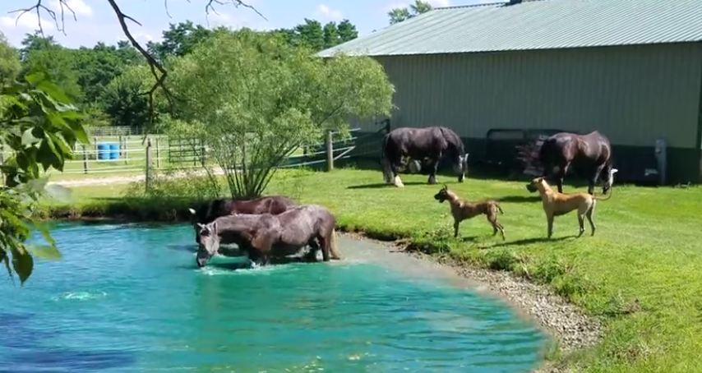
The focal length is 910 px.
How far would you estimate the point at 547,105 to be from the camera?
2581 cm

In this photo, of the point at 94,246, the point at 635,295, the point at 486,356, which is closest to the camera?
the point at 486,356

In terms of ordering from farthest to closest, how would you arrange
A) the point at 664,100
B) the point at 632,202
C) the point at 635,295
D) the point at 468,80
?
the point at 468,80 → the point at 664,100 → the point at 632,202 → the point at 635,295

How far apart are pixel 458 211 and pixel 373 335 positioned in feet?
17.0

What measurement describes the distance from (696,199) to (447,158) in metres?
7.45

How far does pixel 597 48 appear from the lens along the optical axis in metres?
24.4

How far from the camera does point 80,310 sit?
1162 centimetres

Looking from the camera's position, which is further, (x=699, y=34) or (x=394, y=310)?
(x=699, y=34)

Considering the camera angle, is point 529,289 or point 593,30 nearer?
point 529,289

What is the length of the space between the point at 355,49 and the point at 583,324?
67.0 ft

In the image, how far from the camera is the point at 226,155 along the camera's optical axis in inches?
741

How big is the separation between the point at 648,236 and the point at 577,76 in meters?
10.8

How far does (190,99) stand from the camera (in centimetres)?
1858

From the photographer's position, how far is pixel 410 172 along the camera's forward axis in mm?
25984

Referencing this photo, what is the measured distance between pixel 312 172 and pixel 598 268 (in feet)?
49.9

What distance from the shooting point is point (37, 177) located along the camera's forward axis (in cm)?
247

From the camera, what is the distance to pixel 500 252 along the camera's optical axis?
14164mm

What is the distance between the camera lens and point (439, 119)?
2853 centimetres

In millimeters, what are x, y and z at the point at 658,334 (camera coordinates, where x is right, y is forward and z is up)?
(3180, 9375, -1537)

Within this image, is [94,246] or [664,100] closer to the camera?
[94,246]

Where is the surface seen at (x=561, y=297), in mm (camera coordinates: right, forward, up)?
(2796, 12047, -1483)

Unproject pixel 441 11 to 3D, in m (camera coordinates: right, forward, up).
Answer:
(3.58, 35.69, 6.89)

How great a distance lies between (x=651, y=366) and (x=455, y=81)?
20.7 meters
